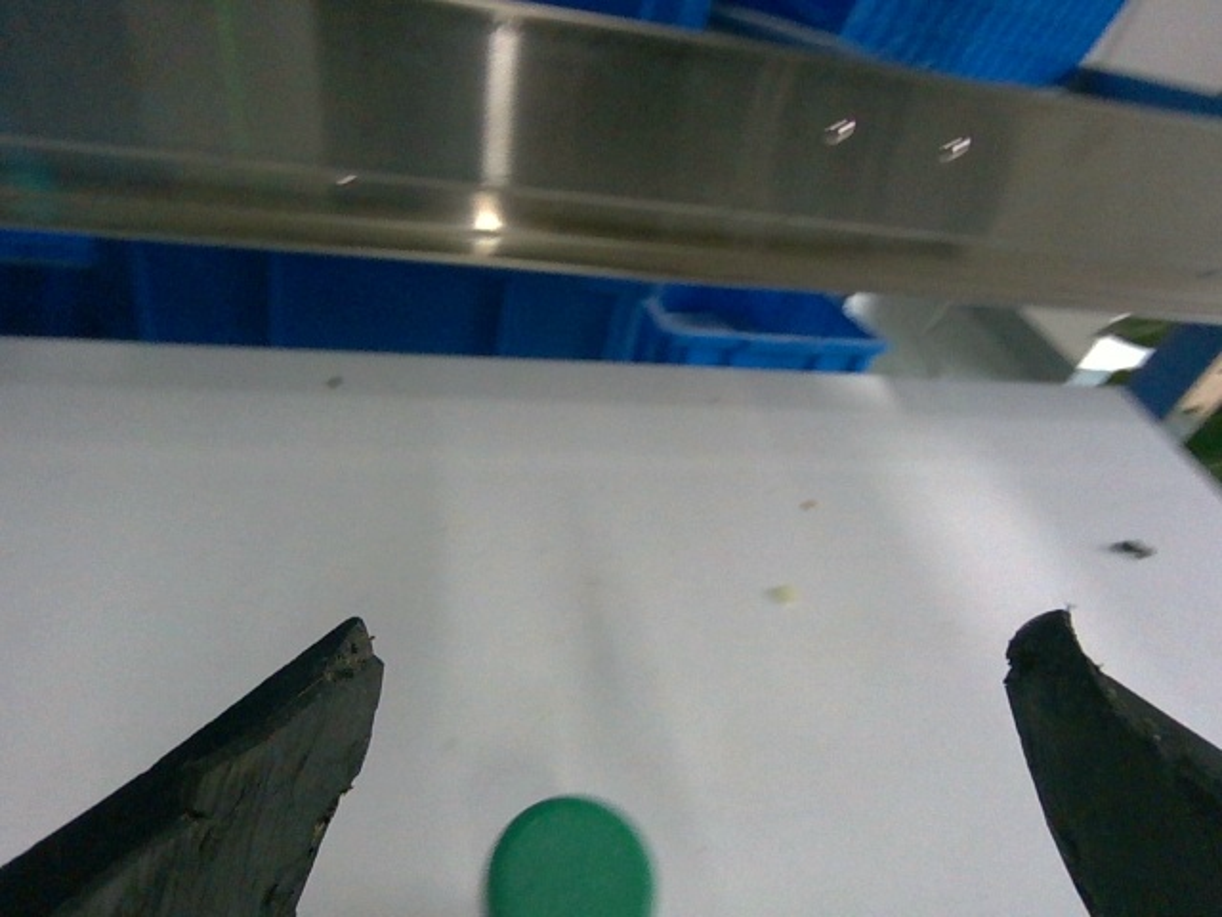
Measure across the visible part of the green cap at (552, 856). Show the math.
Actual size ≈ 3.4 cm
Endpoints: (491, 856), (650, 856)
Apparent size = 650 − 491 = 159 px
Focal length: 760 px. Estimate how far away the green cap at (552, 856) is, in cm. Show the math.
Distance = focal length × actual size ÷ apparent size = 760 × 3.4 ÷ 159 = 16.3 cm
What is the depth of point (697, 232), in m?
0.334
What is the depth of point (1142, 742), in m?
0.077
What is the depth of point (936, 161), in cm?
33.1
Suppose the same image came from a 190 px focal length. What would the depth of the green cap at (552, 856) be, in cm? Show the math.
Distance = focal length × actual size ÷ apparent size = 190 × 3.4 ÷ 159 = 4.1 cm
